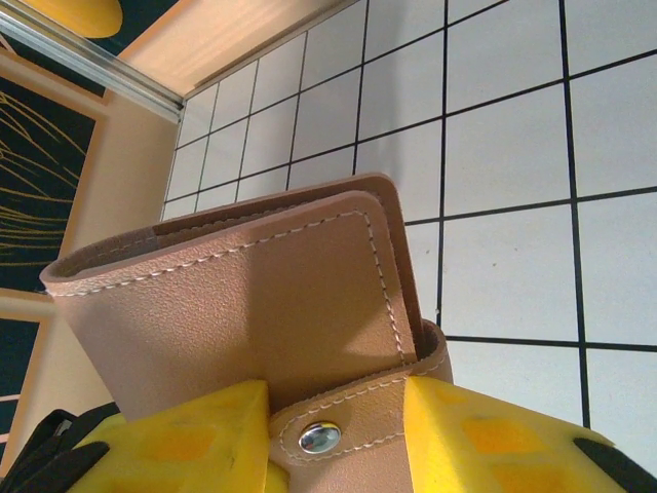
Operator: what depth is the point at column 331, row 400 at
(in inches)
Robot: 3 in
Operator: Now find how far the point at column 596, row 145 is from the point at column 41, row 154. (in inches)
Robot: 29 in
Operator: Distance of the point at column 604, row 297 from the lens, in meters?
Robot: 0.26 m
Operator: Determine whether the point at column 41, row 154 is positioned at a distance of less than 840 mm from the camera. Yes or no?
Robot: yes
